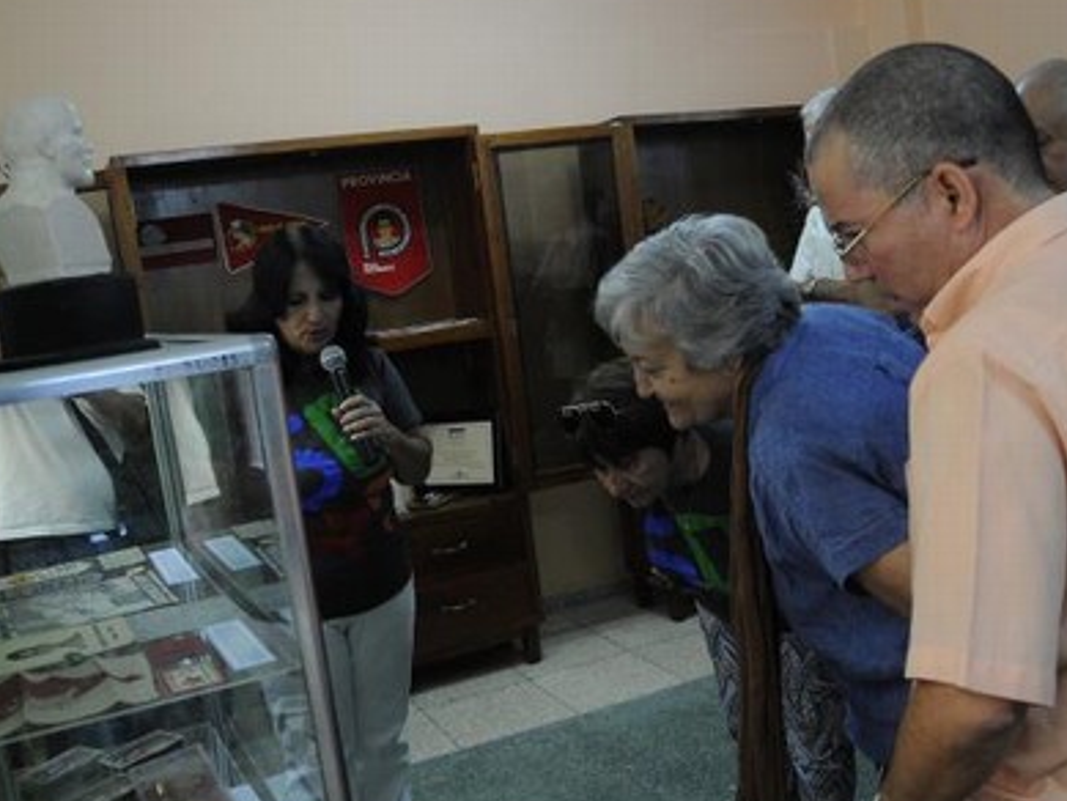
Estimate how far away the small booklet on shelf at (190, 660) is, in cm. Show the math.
Endpoints: (155, 683), (222, 664)
Actual span ~ 7.5 cm
Apparent span = sqrt((222 - 155)**2 + (683 - 664)**2) = 70 px
Focal length ~ 1110 px
Distance from the camera = focal length * actual span / apparent span = 1110 * 7.5 / 70 = 118.9 cm
